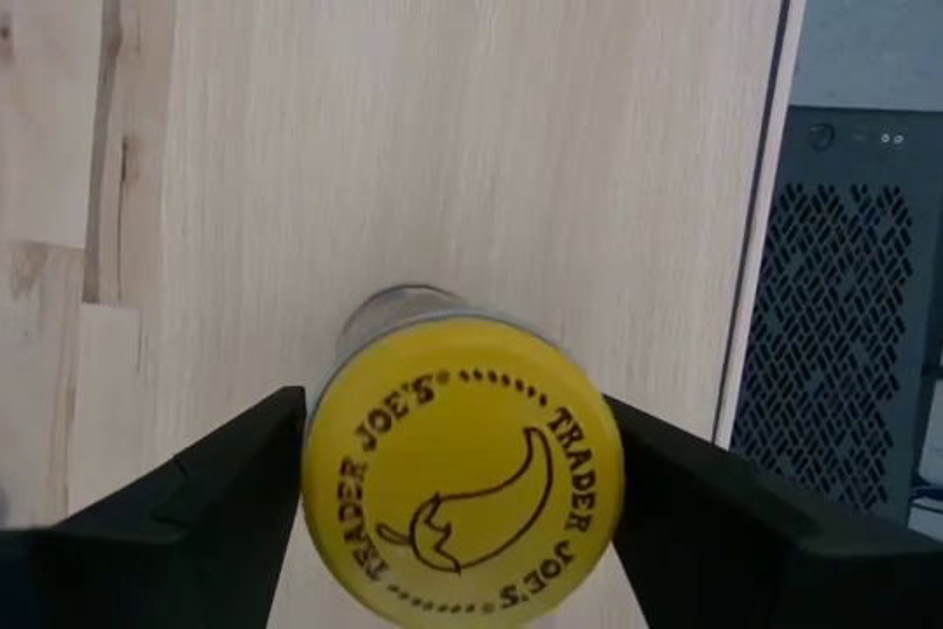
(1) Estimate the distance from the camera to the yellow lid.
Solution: From where the picture was taken, the yellow lid is about 76 mm away.
